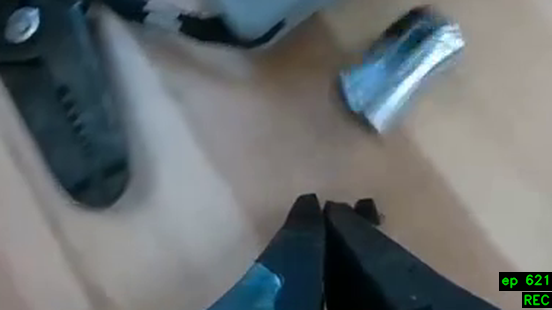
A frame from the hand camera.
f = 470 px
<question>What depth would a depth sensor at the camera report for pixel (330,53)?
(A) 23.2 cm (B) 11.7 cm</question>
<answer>B</answer>
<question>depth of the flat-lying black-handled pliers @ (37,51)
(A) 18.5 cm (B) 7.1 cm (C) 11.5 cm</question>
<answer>C</answer>
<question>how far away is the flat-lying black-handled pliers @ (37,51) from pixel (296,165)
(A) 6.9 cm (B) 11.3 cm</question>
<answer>A</answer>
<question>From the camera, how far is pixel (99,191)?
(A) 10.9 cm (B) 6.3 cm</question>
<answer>A</answer>
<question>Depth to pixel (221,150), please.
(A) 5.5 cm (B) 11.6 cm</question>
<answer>B</answer>
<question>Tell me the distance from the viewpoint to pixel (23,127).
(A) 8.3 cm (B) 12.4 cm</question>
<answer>B</answer>
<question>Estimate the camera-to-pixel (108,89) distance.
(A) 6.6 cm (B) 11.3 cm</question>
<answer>B</answer>
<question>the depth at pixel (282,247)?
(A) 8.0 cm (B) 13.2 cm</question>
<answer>A</answer>
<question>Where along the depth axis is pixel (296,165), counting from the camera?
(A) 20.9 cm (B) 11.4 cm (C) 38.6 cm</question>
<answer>B</answer>
